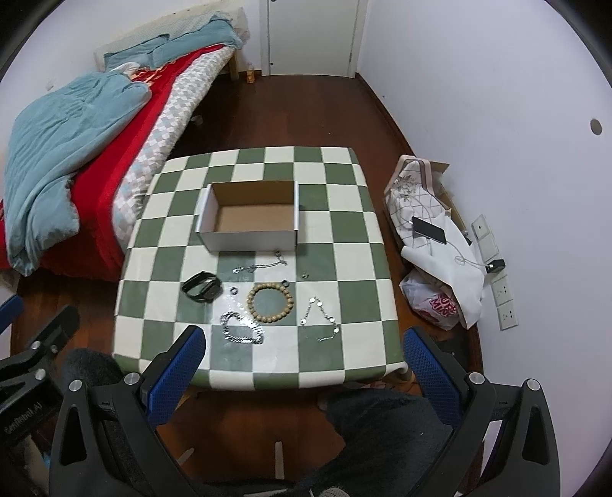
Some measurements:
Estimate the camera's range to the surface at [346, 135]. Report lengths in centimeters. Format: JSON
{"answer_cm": 136.1}
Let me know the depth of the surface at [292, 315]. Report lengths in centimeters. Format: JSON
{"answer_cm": 40.4}
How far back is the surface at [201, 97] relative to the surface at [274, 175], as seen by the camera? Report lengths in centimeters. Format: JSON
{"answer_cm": 32.9}
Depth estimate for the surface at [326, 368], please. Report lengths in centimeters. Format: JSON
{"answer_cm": 36.5}
